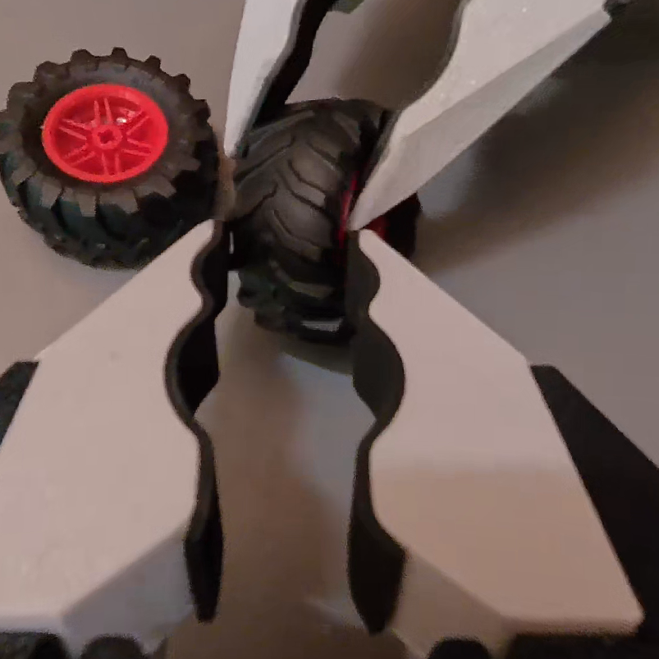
[INFO] camera-to-surface at column 180, row 501 distance: 7 centimetres
[INFO] depth at the red hub seen at column 353, row 201: 14 centimetres
[INFO] d_depth(the surface at column 304, row 386, the surface at column 349, row 322): 3 centimetres
[INFO] the surface at column 232, row 368 distance from viewpoint: 17 centimetres
[INFO] measured distance the surface at column 349, row 322 to the red hub seen at column 353, row 201: 3 centimetres
[INFO] 3D dist the surface at column 232, row 368 to the surface at column 304, row 386: 2 centimetres
